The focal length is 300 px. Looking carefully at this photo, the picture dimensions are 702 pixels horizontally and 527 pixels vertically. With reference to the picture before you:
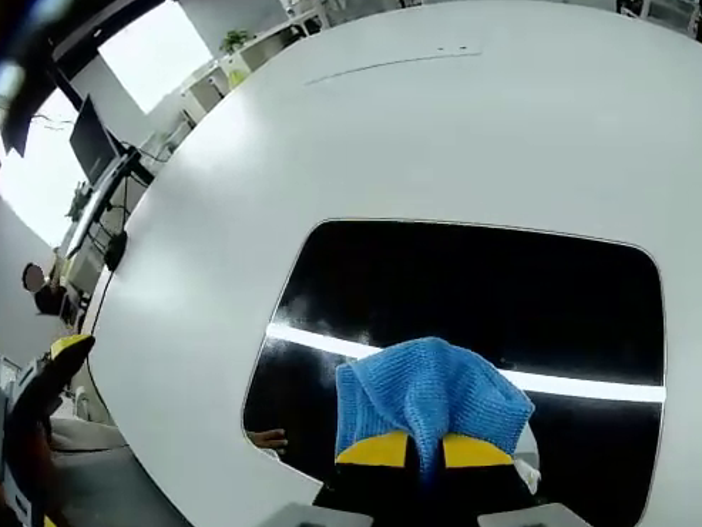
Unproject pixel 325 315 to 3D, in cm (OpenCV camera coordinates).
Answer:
(-1.5, 3.0, 17.5)

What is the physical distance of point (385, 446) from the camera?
0.272ft

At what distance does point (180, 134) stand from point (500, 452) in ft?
17.240

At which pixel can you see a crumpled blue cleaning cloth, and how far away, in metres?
(426, 393), 0.091 metres

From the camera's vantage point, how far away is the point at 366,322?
0.526 feet

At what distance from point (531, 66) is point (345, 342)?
1.217ft

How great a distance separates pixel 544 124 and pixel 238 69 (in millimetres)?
4053

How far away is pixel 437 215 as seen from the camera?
7.15 inches

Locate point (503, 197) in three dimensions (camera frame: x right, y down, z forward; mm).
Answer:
(95, -45, 171)

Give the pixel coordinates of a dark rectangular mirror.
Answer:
(506, 302)

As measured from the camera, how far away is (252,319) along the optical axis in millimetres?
206

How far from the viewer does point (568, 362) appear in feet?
0.338

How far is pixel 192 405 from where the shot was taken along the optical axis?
0.195 m

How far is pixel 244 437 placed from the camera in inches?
6.34

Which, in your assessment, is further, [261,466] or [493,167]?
[493,167]

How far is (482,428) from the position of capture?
0.284 feet

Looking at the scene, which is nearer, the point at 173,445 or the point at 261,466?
the point at 261,466

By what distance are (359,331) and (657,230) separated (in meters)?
0.198

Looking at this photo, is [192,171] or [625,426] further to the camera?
[192,171]
